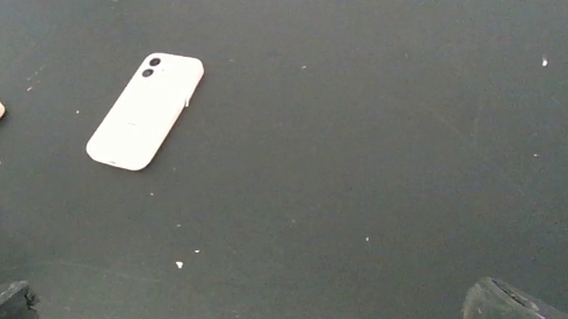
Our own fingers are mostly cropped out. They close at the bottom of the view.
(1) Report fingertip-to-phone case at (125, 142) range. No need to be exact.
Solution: 0.39 metres.
